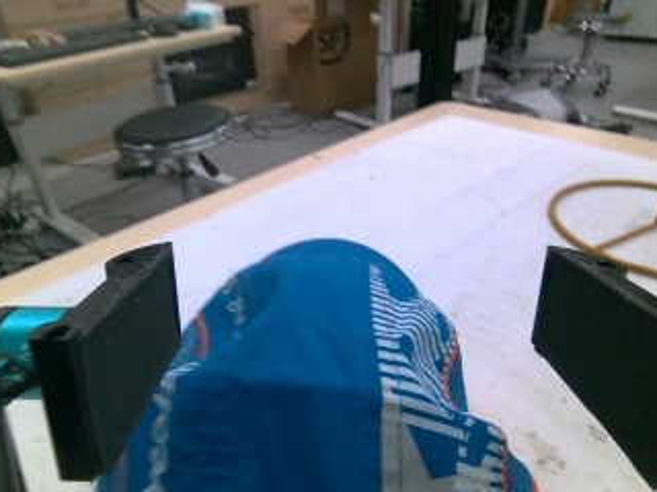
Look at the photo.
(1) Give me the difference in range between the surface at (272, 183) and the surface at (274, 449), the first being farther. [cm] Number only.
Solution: 39.8
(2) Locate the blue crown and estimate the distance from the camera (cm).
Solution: (319, 359), 12.1 cm
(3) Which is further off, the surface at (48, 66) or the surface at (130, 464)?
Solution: surface at (48, 66)
